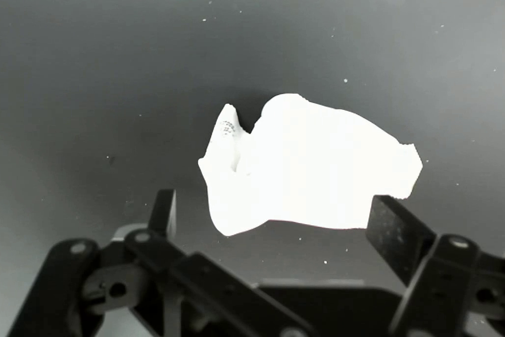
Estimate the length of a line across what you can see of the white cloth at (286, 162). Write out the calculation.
Physical size: about 18.7 cm
Edges: (200, 168), (418, 155)
Apparent size = sqrt((418 - 200)^2 + (168 - 155)^2) = 218 px
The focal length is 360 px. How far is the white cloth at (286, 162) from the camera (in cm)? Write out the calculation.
Distance = focal length * physical size / apparent size = 360 * 18.7 / 218 = 30.9 cm
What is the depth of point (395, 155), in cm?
30.7
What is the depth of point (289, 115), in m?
0.29
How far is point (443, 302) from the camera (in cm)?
8.2
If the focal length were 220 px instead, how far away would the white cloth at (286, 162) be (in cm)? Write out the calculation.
Distance = focal length * physical size / apparent size = 220 * 18.7 / 218 = 18.9 cm
